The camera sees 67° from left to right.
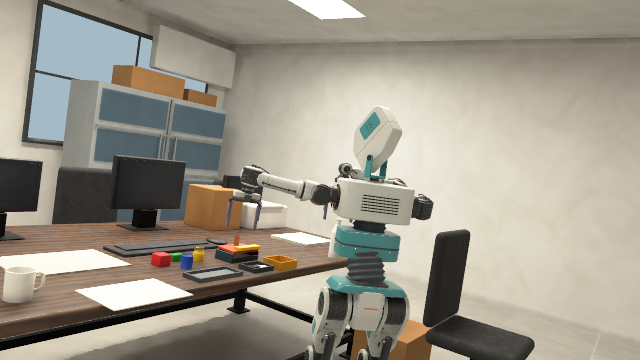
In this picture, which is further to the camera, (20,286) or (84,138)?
(84,138)

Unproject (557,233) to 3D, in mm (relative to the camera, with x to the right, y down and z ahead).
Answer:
(2535, 571, 5143)

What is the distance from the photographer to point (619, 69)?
489.4cm

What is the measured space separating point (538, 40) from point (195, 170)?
15.118ft

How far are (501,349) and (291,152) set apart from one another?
5.110 meters

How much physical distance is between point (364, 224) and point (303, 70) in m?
5.347

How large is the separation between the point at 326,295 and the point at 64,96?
5108mm

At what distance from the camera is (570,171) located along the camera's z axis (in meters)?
5.100

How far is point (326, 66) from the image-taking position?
22.629ft

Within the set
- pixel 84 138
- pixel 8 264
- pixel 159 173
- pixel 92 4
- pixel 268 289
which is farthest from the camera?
pixel 92 4

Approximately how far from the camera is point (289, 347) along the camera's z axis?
3.384m

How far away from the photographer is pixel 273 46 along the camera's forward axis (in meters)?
7.466

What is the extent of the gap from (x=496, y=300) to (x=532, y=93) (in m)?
2.355

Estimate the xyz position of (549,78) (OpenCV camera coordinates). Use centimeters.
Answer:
(250.3, -110.7, 525.4)

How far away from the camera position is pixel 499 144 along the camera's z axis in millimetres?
5517

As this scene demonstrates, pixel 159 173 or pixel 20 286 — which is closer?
pixel 20 286

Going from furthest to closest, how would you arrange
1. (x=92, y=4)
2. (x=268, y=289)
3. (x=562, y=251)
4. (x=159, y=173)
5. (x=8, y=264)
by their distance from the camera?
(x=92, y=4), (x=562, y=251), (x=268, y=289), (x=159, y=173), (x=8, y=264)

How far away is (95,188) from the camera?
3.364 metres

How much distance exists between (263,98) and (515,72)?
373.0 centimetres

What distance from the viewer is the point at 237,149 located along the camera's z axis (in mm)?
7794

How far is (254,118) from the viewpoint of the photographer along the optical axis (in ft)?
24.997

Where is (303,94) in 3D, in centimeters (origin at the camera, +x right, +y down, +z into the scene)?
(-24.3, -126.1, 710.3)
